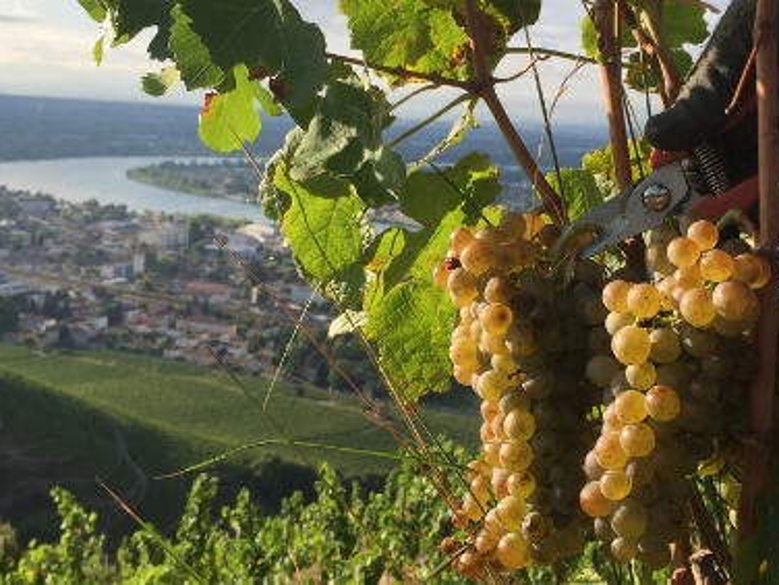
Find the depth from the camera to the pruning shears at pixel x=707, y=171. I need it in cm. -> Estimated at 59.5 cm.
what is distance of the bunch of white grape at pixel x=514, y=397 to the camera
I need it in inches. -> The depth is 22.2 in.
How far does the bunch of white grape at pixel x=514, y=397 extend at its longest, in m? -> Maybe 0.172 m.
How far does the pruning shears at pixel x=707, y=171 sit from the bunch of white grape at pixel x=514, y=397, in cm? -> Approximately 15.6 cm.
